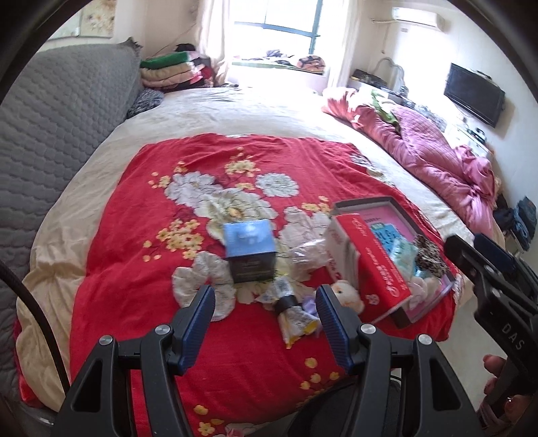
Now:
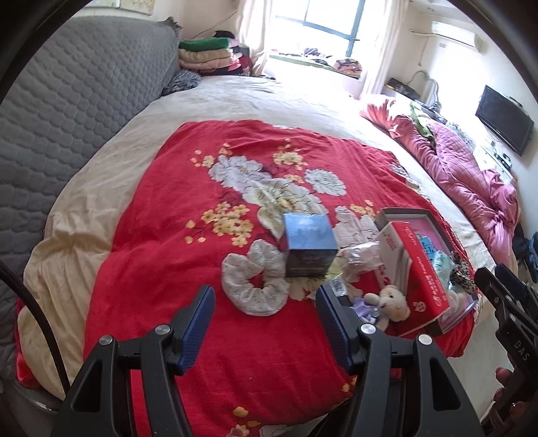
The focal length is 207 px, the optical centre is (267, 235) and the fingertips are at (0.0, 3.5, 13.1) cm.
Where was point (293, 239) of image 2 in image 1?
[231, 247]
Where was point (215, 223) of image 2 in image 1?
[168, 240]
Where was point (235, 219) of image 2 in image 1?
[187, 234]
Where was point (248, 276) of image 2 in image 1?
[196, 286]
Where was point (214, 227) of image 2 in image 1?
[167, 244]
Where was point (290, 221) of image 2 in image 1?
[230, 230]
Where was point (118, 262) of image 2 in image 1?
[91, 284]
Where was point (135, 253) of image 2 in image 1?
[104, 275]
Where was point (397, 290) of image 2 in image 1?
[348, 285]
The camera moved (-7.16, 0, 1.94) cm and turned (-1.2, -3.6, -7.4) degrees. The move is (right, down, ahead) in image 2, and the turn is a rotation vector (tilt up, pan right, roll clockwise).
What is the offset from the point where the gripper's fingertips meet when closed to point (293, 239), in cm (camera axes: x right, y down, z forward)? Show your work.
Match in image 1: (231, 247)
Lens distortion: small
Without the rotation = (231, 247) rotated by (1.2, 3.6, 7.4) degrees = (243, 239)
Shift in x = 243 − 293 = -50 px
Pixels from centre = 243 − 267 = -24 px
Depth = (focal length × move right − pixels from centre × move ahead) / shift = (207 × (-7.16) − (-24) × 1.94) / (-50) = (-1482.12 − (-46.56)) / (-50) = -1435.56 / (-50) = 28.7 cm
Right of the camera = (x − centre x) × depth / focal length = (293 − 267) × 28.7 / 207 = 3.6 cm
Down from the camera = (y − centre y) × depth / focal length = (239 − 235) × 28.7 / 207 = 0.6 cm
From the fingertips = (right, down, depth) − fingertips = (3.6, 0.6, 28.7) − (0.0, 3.5, 13.1) = (3.6, -2.9, 15.6) cm
Is that point where the fingertips would close? no
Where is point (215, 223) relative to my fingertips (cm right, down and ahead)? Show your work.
Match in image 1: (168, 240)
Lens distortion: too large to triangulate
Depth ≈ 34.9 cm
Right of the camera ≈ -9.0 cm
Down from the camera ≈ -2.0 cm
From the fingertips = (right, down, depth) − fingertips = (-9.0, -2.0, 34.9) − (0.0, 3.5, 13.1) = (-9.0, -5.5, 21.8) cm
Is that point where the fingertips would close? no
